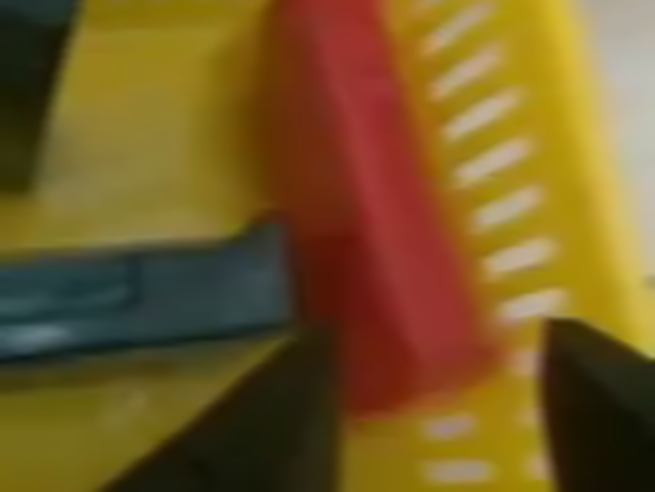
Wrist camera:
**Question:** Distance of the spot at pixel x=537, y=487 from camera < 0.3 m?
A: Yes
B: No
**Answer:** A

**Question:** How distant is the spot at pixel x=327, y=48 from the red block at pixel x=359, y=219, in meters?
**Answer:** 0.025 m.

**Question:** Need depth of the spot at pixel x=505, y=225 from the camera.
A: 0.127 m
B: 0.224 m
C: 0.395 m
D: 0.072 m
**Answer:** A

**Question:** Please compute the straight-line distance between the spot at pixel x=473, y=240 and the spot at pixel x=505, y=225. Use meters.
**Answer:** 0.006 m.

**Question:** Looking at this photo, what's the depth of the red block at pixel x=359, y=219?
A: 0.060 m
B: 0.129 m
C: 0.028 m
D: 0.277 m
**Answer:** B

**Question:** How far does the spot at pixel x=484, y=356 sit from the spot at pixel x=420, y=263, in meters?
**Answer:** 0.015 m.

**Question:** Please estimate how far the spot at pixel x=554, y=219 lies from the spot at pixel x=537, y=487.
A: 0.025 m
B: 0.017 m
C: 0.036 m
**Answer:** C

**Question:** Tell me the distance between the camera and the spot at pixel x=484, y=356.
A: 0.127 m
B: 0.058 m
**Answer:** A

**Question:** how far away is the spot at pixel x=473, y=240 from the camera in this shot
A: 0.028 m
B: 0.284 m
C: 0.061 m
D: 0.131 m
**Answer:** D

